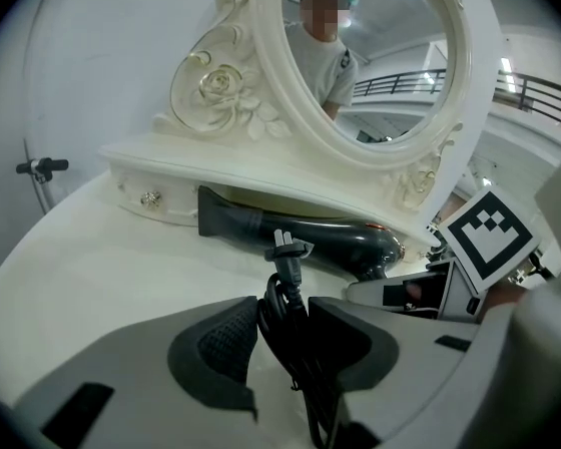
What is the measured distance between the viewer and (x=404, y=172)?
0.306m

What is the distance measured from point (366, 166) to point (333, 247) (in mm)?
217

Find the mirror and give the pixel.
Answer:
[380, 60]

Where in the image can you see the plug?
(288, 248)

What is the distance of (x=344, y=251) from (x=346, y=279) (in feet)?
0.277

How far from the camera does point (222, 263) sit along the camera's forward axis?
18.0 cm

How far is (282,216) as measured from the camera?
170 millimetres

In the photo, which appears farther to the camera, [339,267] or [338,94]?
[338,94]

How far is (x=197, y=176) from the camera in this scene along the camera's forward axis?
0.469 feet

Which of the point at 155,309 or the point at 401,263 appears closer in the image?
the point at 155,309

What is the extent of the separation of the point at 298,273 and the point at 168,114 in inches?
11.97

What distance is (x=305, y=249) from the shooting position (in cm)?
10.7

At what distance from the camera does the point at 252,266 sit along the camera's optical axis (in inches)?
7.59

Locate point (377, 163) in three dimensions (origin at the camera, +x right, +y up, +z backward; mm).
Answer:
(204, 129, -276)

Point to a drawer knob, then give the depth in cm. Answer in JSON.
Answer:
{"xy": [148, 200], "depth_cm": 15.0}

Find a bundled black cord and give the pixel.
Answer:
(282, 308)

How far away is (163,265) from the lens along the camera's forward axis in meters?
0.148

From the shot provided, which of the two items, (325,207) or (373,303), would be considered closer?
(373,303)

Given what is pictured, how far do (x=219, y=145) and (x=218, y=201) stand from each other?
14.0cm

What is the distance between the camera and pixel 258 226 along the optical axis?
16.4cm

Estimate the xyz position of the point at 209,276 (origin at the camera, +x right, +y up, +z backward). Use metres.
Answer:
(-0.083, -0.061, -0.164)
